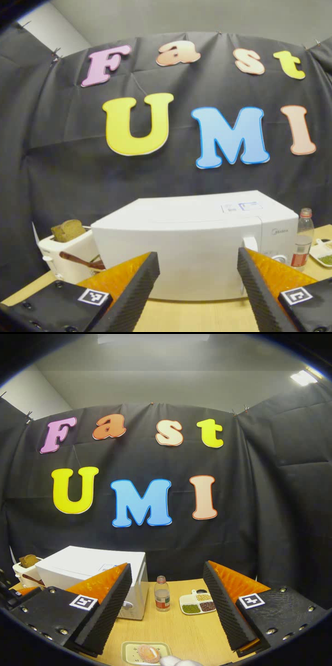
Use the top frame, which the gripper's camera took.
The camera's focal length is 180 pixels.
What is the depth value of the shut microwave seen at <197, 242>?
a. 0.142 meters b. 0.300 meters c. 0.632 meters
b
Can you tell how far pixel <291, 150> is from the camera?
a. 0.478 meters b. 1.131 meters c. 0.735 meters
c
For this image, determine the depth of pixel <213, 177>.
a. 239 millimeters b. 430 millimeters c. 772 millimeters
c
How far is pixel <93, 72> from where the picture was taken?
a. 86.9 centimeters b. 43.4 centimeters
a
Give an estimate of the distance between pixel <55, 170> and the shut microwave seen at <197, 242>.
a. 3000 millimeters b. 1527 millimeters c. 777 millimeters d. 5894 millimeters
c
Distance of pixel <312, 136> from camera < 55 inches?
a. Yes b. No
a
